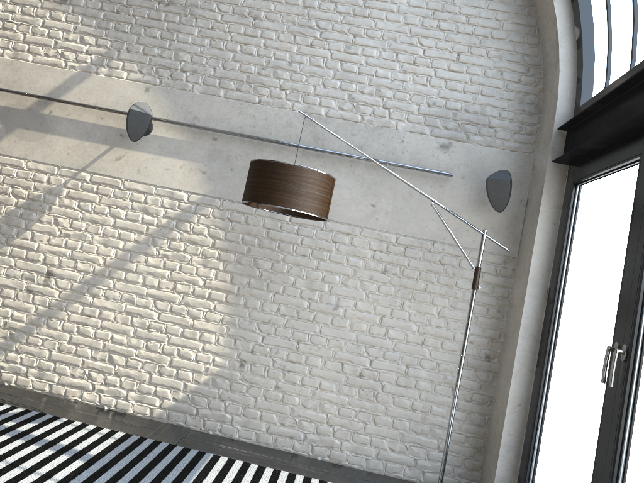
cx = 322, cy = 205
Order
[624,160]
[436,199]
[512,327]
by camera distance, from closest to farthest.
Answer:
[624,160] → [512,327] → [436,199]

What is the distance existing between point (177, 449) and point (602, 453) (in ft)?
8.32

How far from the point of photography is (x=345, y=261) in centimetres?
420

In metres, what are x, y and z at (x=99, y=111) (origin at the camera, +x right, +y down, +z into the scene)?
(-1.78, -0.75, 4.45)

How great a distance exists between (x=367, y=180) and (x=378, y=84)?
76cm

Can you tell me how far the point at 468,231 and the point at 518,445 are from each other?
1.48 m

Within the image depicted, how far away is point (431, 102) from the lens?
14.1 feet

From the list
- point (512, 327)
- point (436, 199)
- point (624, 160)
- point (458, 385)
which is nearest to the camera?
point (624, 160)

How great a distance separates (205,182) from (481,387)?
2.57 m

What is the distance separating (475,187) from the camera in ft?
13.8

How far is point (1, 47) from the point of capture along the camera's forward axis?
4573 millimetres

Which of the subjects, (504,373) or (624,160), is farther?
(504,373)

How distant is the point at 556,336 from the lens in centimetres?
356

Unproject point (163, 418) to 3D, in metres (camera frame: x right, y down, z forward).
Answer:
(-1.18, 1.59, 4.15)

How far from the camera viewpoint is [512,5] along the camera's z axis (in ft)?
14.2

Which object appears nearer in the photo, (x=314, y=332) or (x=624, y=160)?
(x=624, y=160)

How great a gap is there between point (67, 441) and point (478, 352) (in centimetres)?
280

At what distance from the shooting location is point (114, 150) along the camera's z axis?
14.4 ft

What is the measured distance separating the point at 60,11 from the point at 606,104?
164 inches

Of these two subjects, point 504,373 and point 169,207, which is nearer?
point 504,373

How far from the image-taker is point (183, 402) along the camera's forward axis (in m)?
4.15

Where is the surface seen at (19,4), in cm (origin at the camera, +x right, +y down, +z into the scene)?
(-250, -167, 461)

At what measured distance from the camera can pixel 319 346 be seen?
4138 mm
